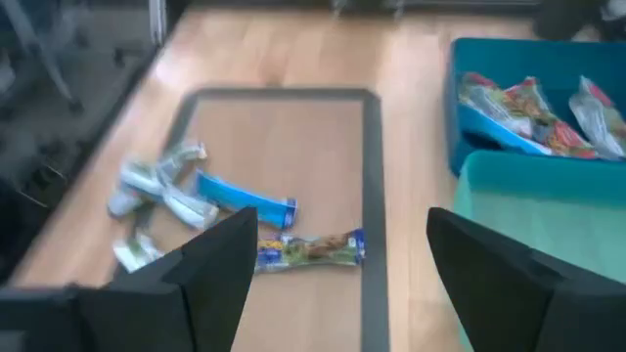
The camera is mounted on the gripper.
### To centre the teal bin at column 549, row 199 in view, should the wrist camera pan left or right?
A: left B: right
B

### Would pulling the blue bin at column 505, row 59 to the left bring it closer to the centre of the photo?
A: no B: yes
B

### If the blue bin at column 505, row 59 were pushed a little toward the right edge of the frame, would it get farther from the centre?
A: no B: yes
B

